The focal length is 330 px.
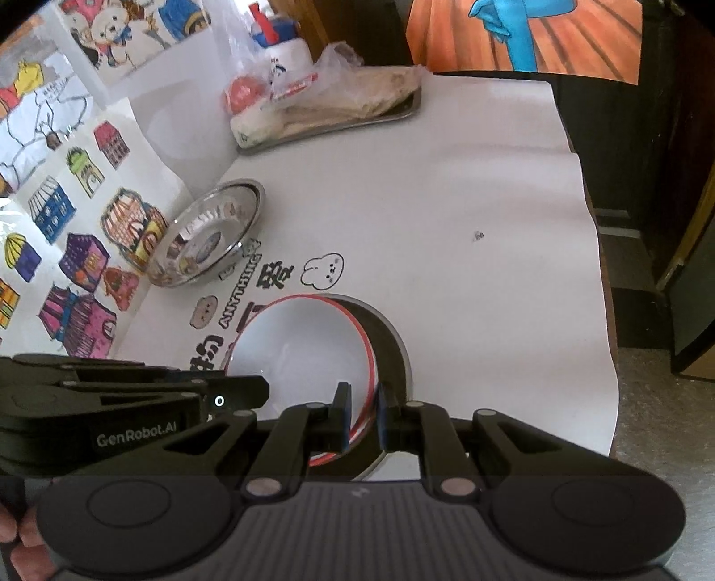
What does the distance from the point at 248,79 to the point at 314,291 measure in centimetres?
40.0

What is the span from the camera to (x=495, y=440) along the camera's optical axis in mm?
72

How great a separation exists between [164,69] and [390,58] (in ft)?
1.86

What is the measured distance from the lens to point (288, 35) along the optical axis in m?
0.41

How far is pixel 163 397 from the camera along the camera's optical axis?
0.11 meters

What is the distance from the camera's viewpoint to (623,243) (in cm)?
85.3

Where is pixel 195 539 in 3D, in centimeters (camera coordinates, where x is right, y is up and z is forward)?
(-2.6, -3.6, 3.8)

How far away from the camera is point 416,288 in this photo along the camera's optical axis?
258mm

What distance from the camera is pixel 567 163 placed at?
26.8 cm

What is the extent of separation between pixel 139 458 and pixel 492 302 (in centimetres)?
23.1

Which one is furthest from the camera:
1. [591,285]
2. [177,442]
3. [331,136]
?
[331,136]

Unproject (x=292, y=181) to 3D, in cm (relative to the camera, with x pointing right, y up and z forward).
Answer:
(-8.7, 16.4, 39.5)

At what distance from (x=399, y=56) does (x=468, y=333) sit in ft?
2.55

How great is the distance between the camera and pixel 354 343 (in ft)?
0.53

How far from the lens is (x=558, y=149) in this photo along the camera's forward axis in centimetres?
29.0

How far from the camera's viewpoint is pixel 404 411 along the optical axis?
103 mm

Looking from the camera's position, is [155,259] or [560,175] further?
[155,259]

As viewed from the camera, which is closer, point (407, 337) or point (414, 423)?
point (414, 423)

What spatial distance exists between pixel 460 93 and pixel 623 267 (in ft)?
2.74

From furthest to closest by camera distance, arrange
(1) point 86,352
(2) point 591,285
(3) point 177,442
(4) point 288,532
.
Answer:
(1) point 86,352 → (2) point 591,285 → (3) point 177,442 → (4) point 288,532

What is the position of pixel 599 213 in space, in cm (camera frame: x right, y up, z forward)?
(81.1, 33.1, 88.0)

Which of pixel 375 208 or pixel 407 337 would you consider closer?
pixel 407 337

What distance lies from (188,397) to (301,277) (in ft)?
0.65
